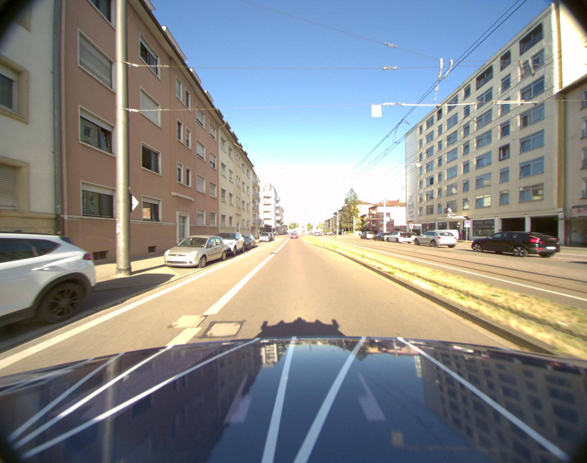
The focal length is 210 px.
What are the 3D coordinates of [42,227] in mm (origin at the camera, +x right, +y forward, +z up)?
(-8795, 7184, 210)

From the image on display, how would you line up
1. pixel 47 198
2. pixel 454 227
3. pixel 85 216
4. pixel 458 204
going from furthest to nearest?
pixel 454 227
pixel 458 204
pixel 85 216
pixel 47 198

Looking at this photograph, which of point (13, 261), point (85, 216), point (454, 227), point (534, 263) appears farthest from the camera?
point (454, 227)

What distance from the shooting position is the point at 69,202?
8.06m

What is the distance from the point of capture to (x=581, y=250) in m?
17.6

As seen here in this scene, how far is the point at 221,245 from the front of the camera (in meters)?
11.6

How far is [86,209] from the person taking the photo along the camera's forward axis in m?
10.5

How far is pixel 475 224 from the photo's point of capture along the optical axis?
30723mm

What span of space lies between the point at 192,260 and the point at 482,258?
1632cm

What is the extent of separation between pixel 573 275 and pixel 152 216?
20.7 m

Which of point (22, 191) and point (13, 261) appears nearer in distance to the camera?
point (13, 261)

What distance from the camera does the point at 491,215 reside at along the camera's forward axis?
27505 millimetres

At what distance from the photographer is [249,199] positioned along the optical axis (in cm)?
3763

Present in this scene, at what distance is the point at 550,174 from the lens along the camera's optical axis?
68.4 ft

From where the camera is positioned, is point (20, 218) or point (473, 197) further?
point (473, 197)

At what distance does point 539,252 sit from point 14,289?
66.7 feet

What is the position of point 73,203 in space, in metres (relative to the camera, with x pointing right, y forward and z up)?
(-8.77, 8.16, 1.20)

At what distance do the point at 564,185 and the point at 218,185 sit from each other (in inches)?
1380

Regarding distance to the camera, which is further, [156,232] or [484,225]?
[484,225]

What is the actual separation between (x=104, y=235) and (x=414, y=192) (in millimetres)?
51417

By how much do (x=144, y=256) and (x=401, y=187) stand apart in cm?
5184

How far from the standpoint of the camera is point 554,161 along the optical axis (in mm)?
20615

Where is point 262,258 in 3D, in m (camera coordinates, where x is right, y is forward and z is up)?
(-2.07, 13.28, -1.61)
